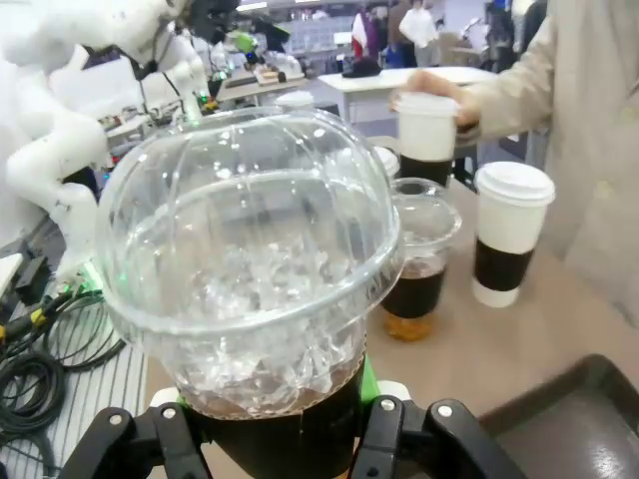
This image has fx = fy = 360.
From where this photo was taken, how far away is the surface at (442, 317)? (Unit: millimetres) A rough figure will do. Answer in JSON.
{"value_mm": 415}
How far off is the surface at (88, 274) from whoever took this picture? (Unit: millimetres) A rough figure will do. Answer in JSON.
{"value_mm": 721}
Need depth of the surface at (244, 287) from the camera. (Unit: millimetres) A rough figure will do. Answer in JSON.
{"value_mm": 81}
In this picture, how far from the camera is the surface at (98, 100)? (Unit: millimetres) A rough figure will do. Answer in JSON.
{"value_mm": 1896}
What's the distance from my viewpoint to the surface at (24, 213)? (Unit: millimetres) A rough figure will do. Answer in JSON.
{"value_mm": 2664}
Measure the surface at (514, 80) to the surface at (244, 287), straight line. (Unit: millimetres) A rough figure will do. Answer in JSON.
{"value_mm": 588}
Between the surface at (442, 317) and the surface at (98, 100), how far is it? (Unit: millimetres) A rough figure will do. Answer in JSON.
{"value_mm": 2410}
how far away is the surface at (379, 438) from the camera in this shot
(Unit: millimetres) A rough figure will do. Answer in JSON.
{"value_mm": 86}
